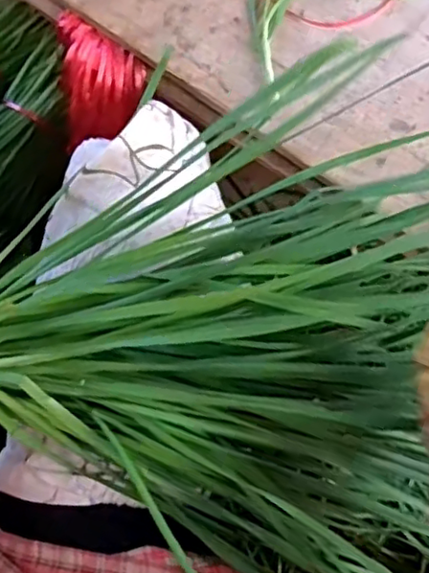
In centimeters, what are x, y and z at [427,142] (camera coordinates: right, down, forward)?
(16.6, -11.2, 46.5)

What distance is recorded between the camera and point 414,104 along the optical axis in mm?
467

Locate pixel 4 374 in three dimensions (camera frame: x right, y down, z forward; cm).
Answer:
(-11.5, 4.8, 34.2)

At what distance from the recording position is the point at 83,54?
502mm

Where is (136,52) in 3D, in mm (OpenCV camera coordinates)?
(-64, -193, 496)

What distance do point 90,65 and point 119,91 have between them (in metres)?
0.031

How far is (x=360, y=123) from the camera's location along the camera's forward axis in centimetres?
46.6

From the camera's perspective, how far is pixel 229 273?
32.5 cm

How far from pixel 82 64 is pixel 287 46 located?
169 mm

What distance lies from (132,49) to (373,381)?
33.1 centimetres

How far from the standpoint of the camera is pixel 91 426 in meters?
0.355

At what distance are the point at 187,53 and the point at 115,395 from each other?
287mm

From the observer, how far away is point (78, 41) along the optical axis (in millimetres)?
507

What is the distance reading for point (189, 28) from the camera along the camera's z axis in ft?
1.600

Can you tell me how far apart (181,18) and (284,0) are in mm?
85

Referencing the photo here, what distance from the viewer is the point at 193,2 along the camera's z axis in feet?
1.612

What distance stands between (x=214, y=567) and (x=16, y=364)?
0.200m

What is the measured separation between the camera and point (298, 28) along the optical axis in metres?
0.484
